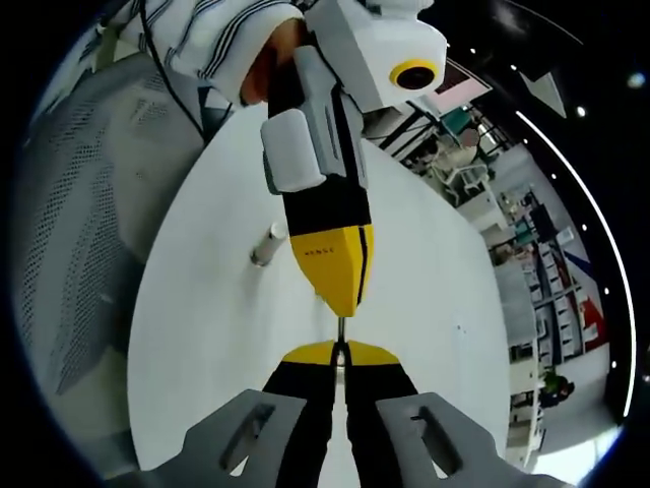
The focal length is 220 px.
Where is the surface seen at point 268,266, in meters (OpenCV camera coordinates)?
(-0.076, 0.022, 0.236)

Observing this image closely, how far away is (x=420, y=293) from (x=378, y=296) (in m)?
0.123

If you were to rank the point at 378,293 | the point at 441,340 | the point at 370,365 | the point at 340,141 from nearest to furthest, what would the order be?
the point at 370,365 → the point at 340,141 → the point at 378,293 → the point at 441,340

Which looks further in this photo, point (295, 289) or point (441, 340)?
point (441, 340)

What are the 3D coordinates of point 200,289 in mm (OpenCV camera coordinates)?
(-133, 41, 179)

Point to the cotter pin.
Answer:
[342, 331]

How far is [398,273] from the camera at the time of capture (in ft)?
1.212

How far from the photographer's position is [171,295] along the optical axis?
0.158 meters

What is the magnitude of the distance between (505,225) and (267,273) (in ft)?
13.157

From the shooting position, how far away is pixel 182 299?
164 mm

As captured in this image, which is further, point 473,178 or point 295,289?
point 473,178

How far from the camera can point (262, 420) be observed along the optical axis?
45 mm

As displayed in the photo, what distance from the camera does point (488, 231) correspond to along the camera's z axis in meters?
3.129

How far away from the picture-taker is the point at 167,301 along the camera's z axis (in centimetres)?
15.3

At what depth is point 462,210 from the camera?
3014mm

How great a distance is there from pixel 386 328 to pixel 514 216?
464.1 centimetres

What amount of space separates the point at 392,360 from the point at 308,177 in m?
0.083

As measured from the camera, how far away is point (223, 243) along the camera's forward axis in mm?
214
